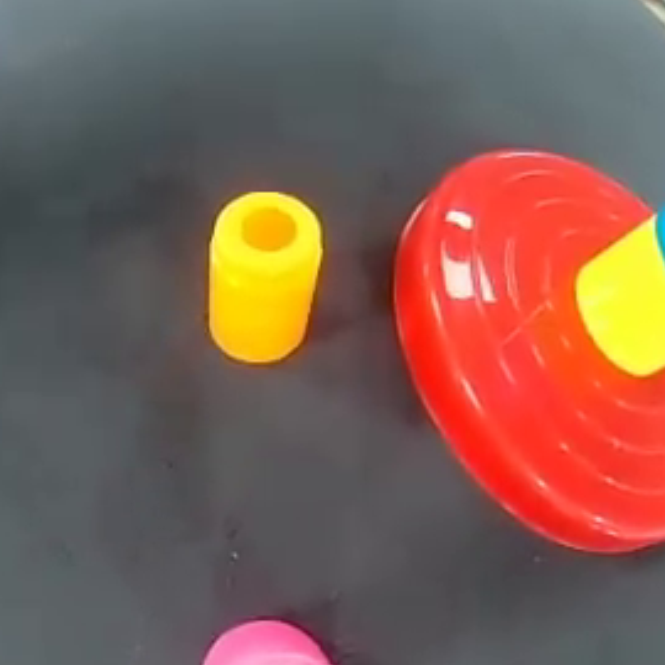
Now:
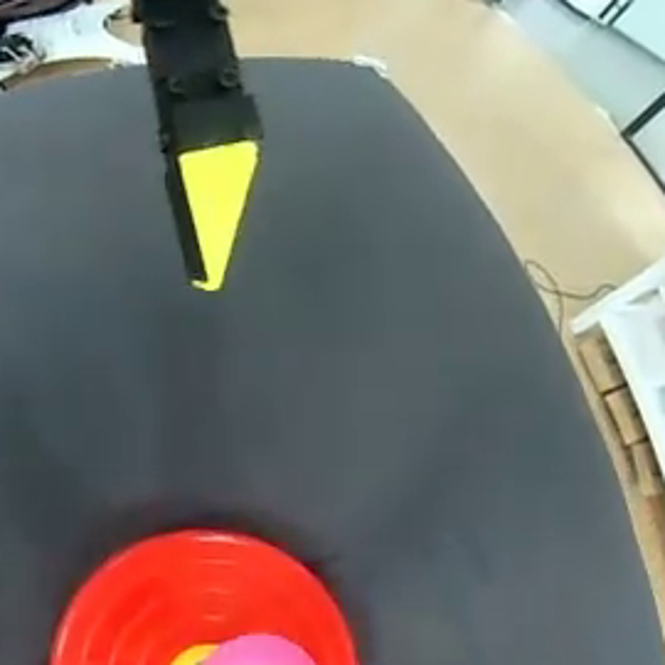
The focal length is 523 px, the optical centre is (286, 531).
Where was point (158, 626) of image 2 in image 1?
[568, 224]
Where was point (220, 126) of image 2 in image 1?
moved
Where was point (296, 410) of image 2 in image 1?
[643, 154]
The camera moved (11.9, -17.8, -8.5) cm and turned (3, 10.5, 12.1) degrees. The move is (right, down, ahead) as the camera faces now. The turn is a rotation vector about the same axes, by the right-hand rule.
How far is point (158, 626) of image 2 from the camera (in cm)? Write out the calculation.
In image 1: (568, 224)
Lens distortion: too large to triangulate
Depth by eye ≈ 26.2 cm
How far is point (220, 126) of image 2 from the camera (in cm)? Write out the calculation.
In image 1: it moved, so can't triangulate
Depth by eye ≈ 9.3 cm
